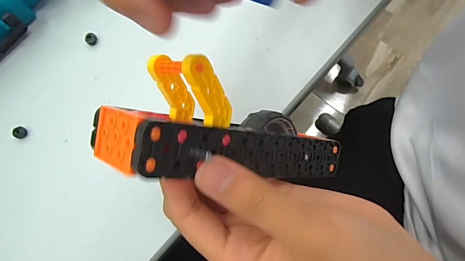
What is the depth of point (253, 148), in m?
0.17
